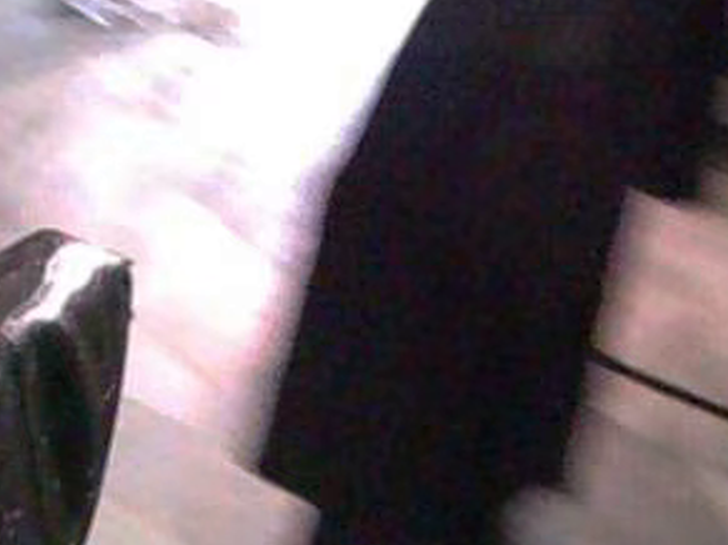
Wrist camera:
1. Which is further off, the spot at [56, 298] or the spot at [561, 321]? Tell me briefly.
The spot at [561, 321] is further away.
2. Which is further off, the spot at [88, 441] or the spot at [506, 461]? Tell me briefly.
The spot at [506, 461] is further away.
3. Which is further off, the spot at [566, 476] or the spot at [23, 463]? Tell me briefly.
The spot at [566, 476] is further away.
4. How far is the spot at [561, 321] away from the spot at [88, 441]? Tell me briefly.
31.9 in
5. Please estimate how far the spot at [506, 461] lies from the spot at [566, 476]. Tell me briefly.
The distance is about 5.6 in.
